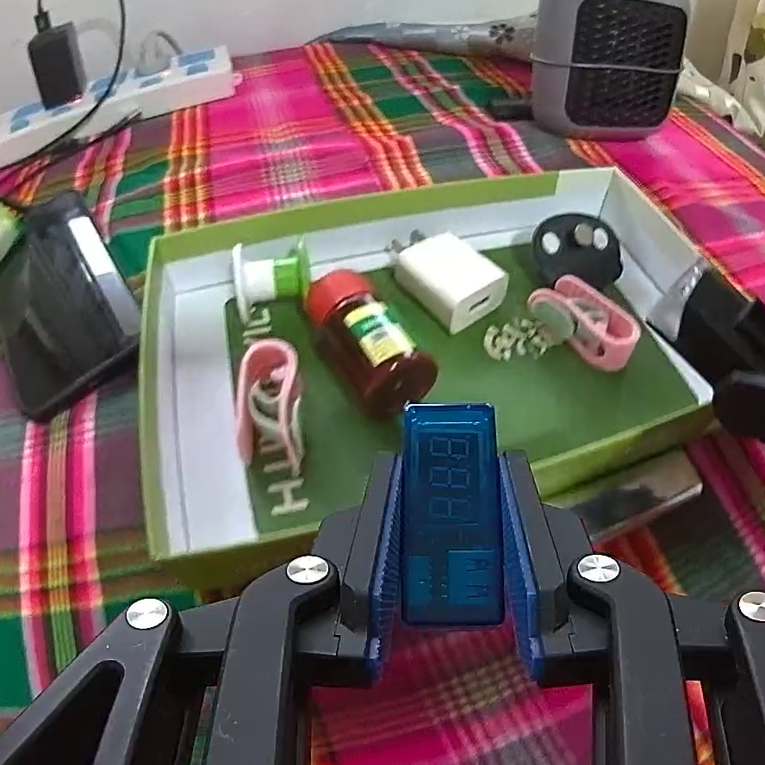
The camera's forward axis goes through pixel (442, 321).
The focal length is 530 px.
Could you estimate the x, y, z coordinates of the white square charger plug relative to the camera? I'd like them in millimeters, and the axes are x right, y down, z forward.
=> (3, -17, 218)
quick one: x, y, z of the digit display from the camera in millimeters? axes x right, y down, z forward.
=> (2, 39, 110)
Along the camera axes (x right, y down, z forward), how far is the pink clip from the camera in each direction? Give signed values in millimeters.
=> (-64, 27, 181)
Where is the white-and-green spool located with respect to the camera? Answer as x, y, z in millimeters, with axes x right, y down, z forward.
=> (-73, -23, 210)
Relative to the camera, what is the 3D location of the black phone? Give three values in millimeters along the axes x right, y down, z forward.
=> (-186, -12, 211)
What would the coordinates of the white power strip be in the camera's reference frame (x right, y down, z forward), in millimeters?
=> (-219, -193, 354)
